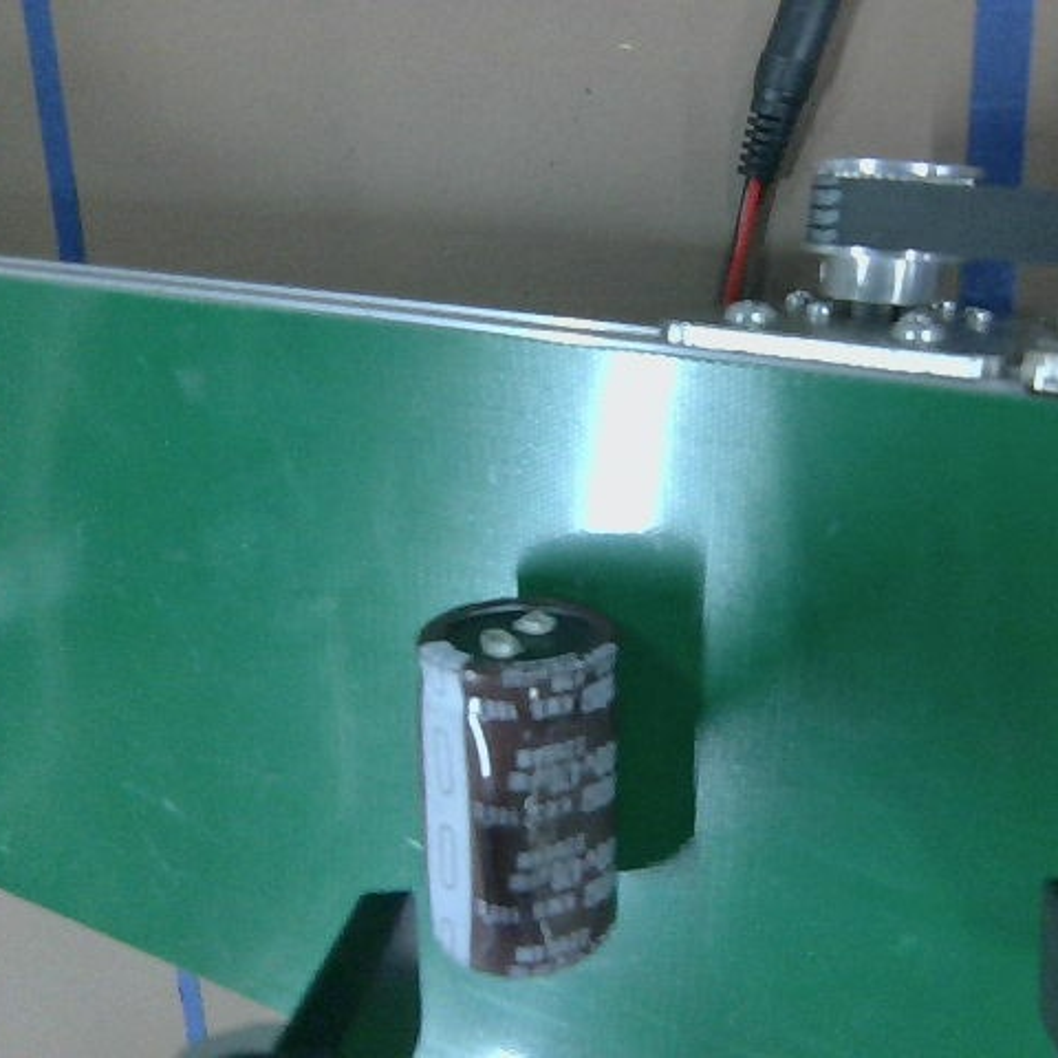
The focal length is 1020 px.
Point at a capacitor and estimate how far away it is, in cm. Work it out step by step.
Position in the image: (516, 671)
Opposite edges: (517, 600), (517, 975)
Apparent size = 975 − 600 = 375 px
Actual size ≈ 5.6 cm
Distance from the camera = focal length × actual size ÷ apparent size = 1020 × 5.6 ÷ 375 = 15.2 cm
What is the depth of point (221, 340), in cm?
18.4
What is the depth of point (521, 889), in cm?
14.7
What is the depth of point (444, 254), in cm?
23.7
